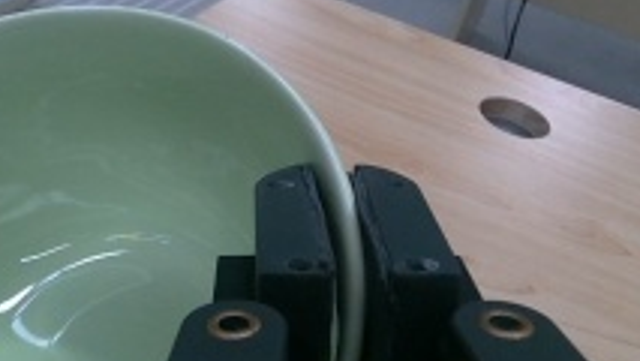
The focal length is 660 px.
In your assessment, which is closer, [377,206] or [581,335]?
[377,206]

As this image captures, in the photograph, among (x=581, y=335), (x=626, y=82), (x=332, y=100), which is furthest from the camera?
(x=626, y=82)

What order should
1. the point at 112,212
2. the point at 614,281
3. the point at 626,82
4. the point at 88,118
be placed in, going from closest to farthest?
the point at 88,118 → the point at 112,212 → the point at 614,281 → the point at 626,82

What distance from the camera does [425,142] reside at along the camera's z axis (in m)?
0.407

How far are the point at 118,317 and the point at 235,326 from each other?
10.5cm

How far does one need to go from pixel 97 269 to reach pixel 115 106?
0.161ft

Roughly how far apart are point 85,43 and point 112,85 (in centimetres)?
1.1

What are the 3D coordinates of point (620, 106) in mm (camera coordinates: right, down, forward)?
(226, -56, 507)

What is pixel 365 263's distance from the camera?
0.086 metres

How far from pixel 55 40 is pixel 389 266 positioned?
0.082 meters

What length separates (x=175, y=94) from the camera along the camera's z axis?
0.438 ft

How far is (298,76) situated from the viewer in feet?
1.435

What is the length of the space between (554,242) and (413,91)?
5.77 inches

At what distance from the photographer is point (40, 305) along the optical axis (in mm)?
161

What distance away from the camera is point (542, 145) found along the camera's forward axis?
1.430 feet

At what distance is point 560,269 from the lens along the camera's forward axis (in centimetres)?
34.3

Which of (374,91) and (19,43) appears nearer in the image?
(19,43)

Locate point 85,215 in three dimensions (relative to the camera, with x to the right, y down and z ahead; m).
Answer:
(-0.059, 0.009, 0.160)

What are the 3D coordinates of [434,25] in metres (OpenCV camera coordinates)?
(0.359, -0.492, 2.105)

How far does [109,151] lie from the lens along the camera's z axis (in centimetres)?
14.7

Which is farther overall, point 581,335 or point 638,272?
point 638,272

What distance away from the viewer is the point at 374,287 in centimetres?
8.1

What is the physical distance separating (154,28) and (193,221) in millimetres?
54
